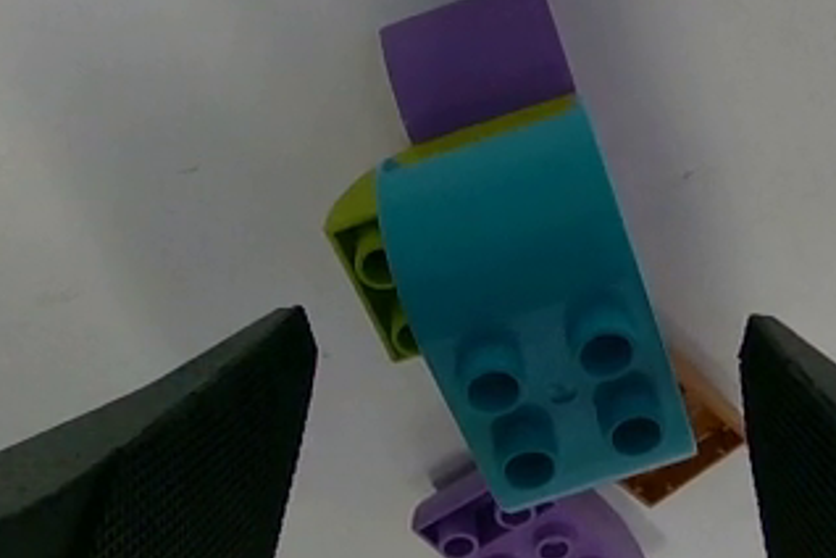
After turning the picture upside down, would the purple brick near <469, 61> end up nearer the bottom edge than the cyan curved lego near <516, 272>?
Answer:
yes
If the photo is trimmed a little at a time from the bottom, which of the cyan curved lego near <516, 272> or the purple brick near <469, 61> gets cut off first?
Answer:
the cyan curved lego
